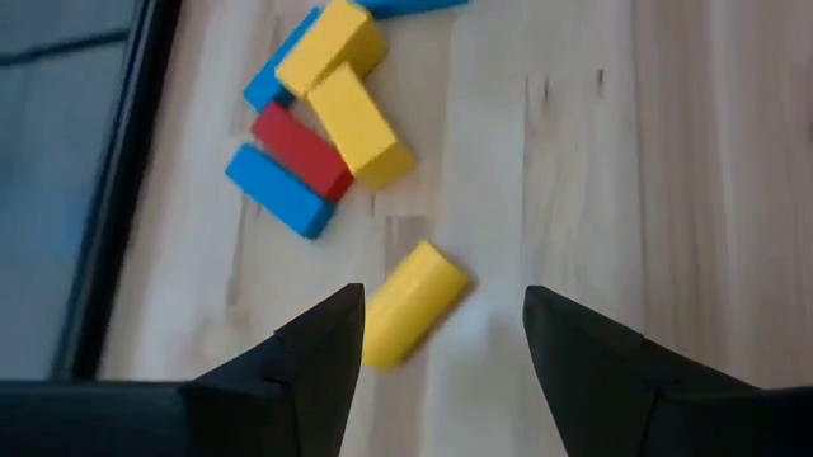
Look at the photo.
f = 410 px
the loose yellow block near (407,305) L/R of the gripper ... left
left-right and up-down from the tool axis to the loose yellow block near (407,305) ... 1.2 centimeters to the left / 4.1 centimeters down
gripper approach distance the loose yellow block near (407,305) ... 7.1 centimeters
